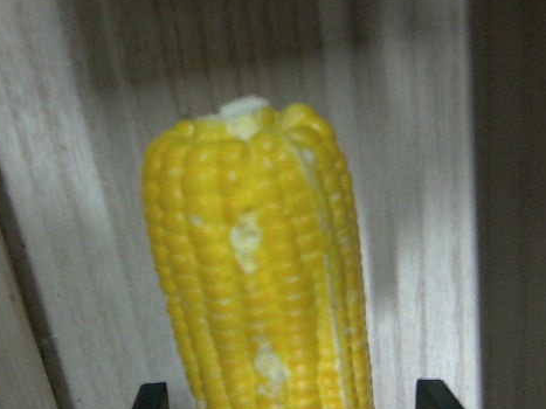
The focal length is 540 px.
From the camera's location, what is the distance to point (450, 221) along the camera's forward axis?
177 mm

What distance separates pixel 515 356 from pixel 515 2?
121mm

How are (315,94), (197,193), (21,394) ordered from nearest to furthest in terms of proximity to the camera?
(197,193)
(21,394)
(315,94)

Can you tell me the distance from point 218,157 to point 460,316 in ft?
0.387

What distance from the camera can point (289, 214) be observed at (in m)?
0.113

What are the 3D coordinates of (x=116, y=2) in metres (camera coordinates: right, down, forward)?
(-0.040, -0.051, 0.136)

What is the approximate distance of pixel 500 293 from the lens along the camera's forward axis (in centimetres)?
18.9

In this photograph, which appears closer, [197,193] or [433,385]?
[197,193]

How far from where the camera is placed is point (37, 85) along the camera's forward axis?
136 mm

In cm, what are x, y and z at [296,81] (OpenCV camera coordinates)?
(0.7, -3.5, 15.3)

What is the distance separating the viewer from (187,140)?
11.6 cm

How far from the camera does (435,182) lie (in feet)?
0.565

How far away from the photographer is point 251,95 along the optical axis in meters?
0.151

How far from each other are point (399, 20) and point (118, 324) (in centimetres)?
12.0

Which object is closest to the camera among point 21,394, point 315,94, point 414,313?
point 21,394

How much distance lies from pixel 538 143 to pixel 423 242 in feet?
0.158

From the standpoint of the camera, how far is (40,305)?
15.2 centimetres

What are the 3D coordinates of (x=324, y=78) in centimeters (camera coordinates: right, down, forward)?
(1.5, -3.6, 15.5)

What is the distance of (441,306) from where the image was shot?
0.185 m

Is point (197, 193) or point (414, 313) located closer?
point (197, 193)

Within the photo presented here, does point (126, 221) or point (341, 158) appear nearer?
point (341, 158)

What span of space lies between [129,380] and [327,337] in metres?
0.074

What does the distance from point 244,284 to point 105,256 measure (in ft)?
0.186
